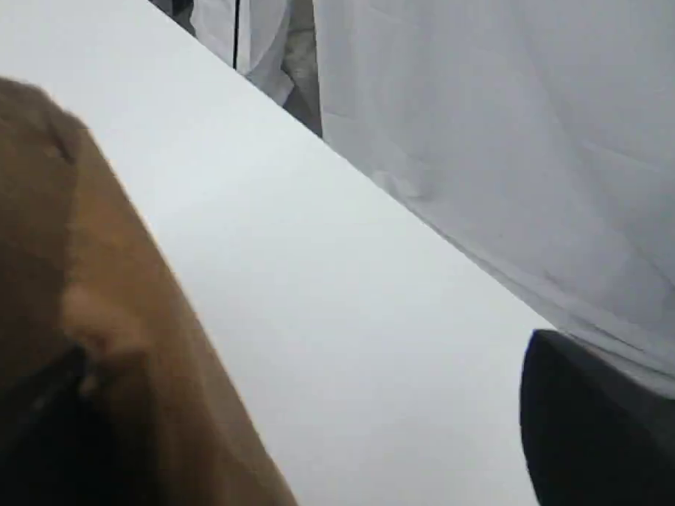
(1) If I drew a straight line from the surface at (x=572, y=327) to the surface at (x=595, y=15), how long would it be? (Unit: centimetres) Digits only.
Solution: 54.8
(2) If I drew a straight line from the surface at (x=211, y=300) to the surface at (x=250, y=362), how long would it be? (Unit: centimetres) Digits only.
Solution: 5.5
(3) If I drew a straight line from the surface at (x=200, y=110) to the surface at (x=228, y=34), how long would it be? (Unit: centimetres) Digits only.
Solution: 183.7
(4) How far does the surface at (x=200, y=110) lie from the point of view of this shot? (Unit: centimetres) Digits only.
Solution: 55.9
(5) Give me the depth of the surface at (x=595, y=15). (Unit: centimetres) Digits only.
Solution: 101.4
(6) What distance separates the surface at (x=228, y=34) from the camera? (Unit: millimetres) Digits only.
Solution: 2264
